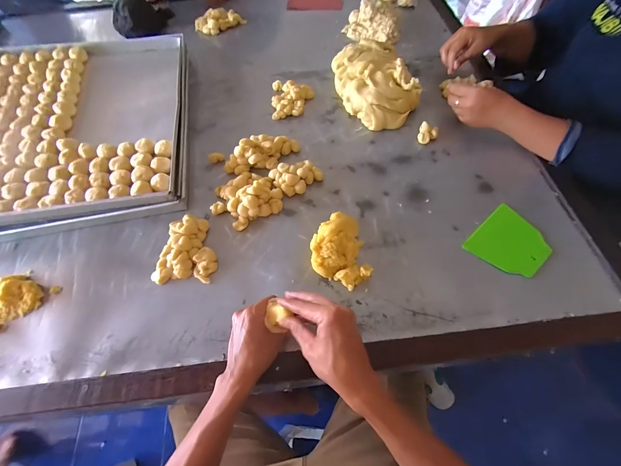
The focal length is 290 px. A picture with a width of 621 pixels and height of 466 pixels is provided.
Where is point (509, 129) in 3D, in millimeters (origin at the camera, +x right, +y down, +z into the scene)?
(391, -204, 565)

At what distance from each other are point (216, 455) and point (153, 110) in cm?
64.9

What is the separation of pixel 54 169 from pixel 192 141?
25.4 centimetres

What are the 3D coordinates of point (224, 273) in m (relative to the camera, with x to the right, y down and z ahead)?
(-0.147, 0.068, 0.490)

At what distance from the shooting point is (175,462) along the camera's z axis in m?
0.316

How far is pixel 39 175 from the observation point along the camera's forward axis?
0.533 m

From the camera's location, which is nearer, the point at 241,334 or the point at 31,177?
the point at 241,334

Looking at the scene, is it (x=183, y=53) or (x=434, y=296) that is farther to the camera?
(x=183, y=53)

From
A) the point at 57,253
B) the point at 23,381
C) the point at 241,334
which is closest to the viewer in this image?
the point at 241,334

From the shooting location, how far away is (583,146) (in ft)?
1.701

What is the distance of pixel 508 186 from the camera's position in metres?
0.549

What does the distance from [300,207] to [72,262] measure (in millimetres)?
420

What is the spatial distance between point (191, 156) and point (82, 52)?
1.405ft

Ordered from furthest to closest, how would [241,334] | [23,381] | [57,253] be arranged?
[57,253]
[23,381]
[241,334]

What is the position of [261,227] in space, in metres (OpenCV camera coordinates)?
(-0.090, -0.011, 0.530)

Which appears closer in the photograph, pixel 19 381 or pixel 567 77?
pixel 19 381

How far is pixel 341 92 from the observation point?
0.660 metres

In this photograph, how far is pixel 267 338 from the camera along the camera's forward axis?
38.3 cm

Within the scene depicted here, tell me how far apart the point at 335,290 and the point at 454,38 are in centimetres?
63.3

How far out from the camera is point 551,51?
0.676 m

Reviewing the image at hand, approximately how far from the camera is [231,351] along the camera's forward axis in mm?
380

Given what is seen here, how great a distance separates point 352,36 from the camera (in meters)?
0.814

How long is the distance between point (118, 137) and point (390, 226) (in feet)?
1.897
